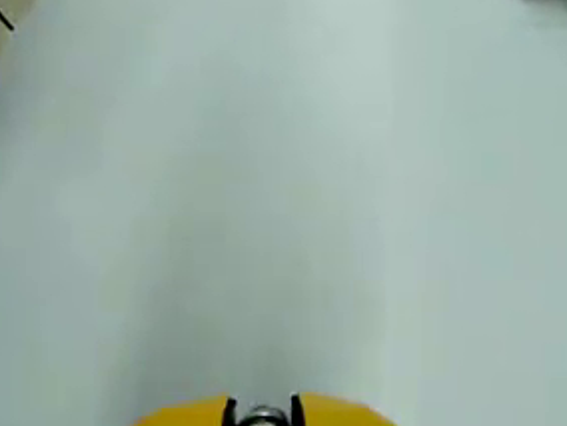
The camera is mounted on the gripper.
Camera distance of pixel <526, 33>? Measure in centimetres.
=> Roughly 24 centimetres from the viewpoint.
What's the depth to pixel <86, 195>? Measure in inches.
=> It's about 7 inches away.
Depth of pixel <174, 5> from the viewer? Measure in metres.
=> Around 0.24 metres.
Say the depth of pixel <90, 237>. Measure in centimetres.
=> About 18 centimetres from the camera.
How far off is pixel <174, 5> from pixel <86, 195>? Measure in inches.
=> Roughly 5 inches in a straight line.
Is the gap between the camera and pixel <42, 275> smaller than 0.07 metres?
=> No
